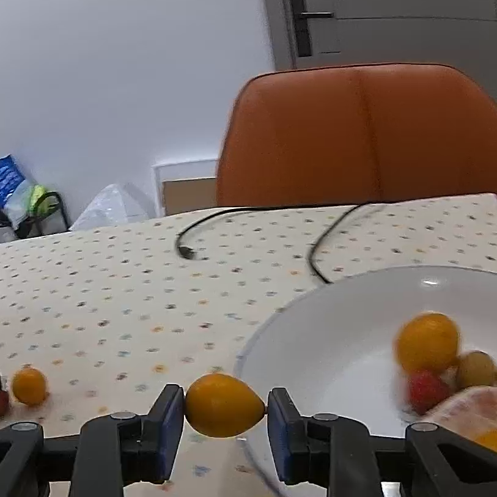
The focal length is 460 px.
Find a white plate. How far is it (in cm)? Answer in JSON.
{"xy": [325, 348], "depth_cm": 25.9}
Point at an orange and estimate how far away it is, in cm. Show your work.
Pixel: (223, 406)
Endpoints: (195, 381), (244, 431)
Size in pixels = sqrt((244 - 195)^2 + (431 - 381)^2) = 70 px
Actual size: about 2.2 cm
Depth = focal length * actual size / size in pixels = 460 * 2.2 / 70 = 14.5 cm
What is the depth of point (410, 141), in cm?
60.0
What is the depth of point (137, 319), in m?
0.353
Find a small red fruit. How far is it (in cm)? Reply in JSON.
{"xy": [427, 389], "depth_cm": 20.6}
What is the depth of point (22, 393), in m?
0.269
